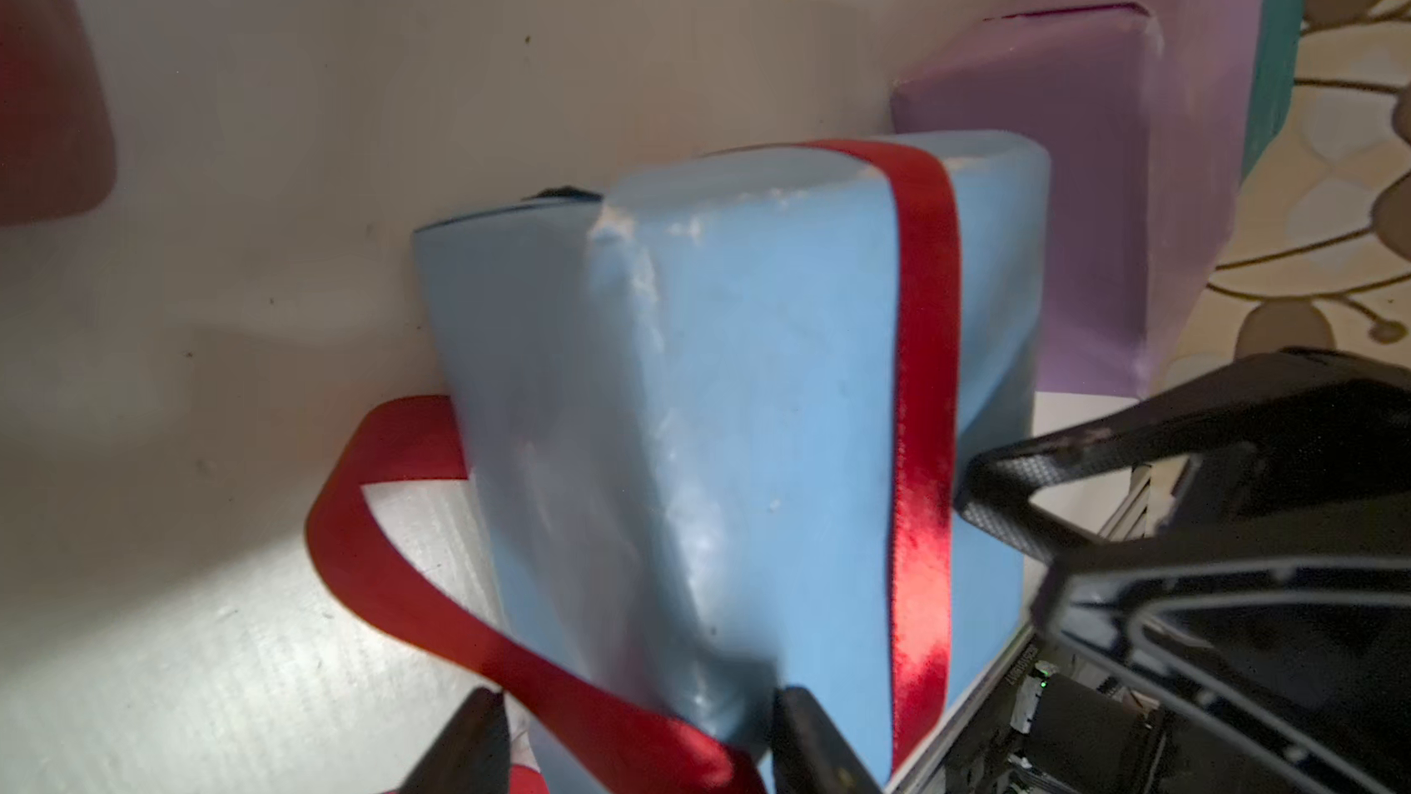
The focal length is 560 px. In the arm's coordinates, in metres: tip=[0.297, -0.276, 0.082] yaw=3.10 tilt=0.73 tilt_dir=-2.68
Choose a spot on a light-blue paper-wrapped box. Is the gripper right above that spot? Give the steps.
Light-blue paper-wrapped box: at (663, 329)
Going straight down, the gripper lands at: (642, 715)
Error right in the picture ≈ -0.006 m (measured in the arm's xy plane; from this camera angle, the point appears right of the landing spot)
Error up in the picture ≈ 0.062 m
Picture right, in the arm's axes = (cos(yaw), sin(yaw)) = (cos(3.10), sin(3.10)) = (-0.999, 0.042)
Picture up, in the arm's axes = (-sin(yaw), cos(yaw)) = (-0.042, -0.999)
Move = error right * picture right + error up * picture up = -0.006 * (-0.999, 0.042) + 0.062 * (-0.042, -0.999) = (0.003, -0.062) m
Goal = tip + move = (0.297, -0.276) + (0.003, -0.062) = (0.300, -0.338) m
Length of the move = sqrt(0.003^2 + (-0.062)^2) = 0.062 m
Lined up (within 0.02 m)? 0.062 >= 0.02, so no
